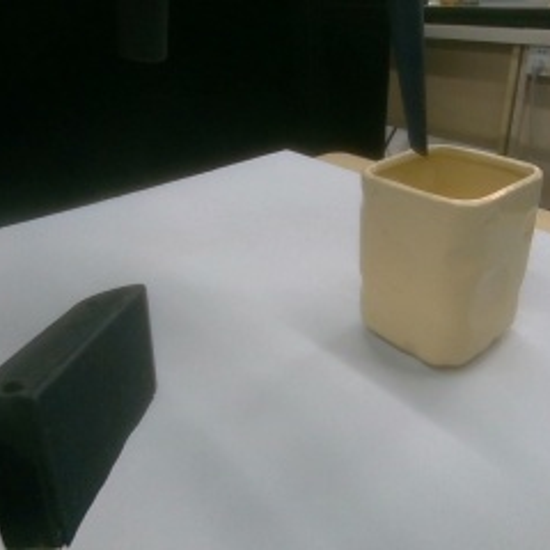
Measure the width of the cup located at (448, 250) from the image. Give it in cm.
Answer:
That'd be about 9.7 centimetres.
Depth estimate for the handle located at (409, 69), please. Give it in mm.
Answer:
Approximately 231 millimetres.
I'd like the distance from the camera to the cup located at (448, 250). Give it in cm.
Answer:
25.4 centimetres, roughly.
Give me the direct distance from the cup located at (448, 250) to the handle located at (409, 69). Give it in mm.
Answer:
Roughly 89 millimetres.
